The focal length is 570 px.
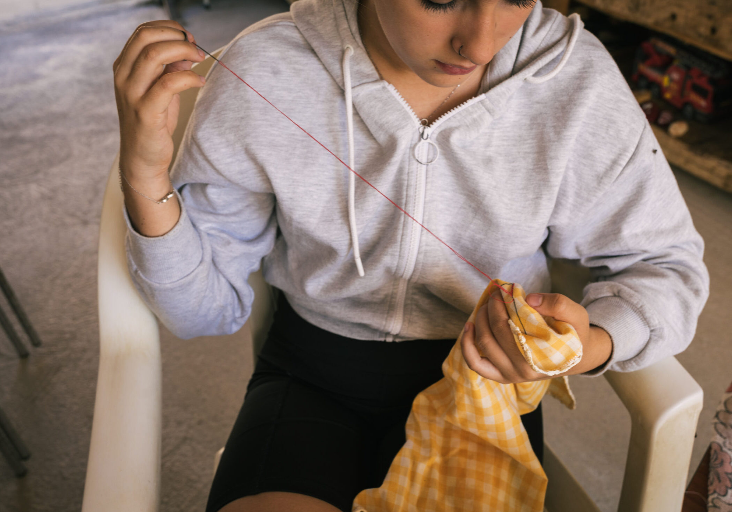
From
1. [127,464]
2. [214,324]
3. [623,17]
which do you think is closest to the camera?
[127,464]

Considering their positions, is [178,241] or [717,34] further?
[717,34]

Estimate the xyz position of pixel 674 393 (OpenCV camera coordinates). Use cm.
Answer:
(36, 16, 67)

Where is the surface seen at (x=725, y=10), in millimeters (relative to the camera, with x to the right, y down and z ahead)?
(1012, -692, 1602)

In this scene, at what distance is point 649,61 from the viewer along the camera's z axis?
2143 millimetres

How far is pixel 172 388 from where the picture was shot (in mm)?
1548

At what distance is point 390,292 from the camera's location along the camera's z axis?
0.81 meters

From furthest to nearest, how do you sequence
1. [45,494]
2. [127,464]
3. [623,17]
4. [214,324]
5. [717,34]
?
[623,17] > [717,34] > [45,494] > [214,324] > [127,464]

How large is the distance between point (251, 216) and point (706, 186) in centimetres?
182

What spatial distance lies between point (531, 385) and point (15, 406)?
1.43 metres

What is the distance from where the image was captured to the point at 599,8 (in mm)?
2035

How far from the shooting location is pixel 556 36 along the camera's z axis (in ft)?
2.39

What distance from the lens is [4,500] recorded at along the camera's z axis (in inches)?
51.9

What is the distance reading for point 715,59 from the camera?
6.36 ft

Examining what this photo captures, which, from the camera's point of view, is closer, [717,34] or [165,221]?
[165,221]

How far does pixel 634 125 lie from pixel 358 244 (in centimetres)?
38

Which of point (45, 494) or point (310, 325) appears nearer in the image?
point (310, 325)

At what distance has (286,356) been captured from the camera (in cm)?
87

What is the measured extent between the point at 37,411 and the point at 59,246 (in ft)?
2.41

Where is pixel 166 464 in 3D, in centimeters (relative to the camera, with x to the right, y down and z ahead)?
(-48, 50, 137)

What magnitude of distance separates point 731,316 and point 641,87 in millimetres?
1040

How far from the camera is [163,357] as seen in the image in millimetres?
1631

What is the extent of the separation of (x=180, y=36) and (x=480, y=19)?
1.06 feet
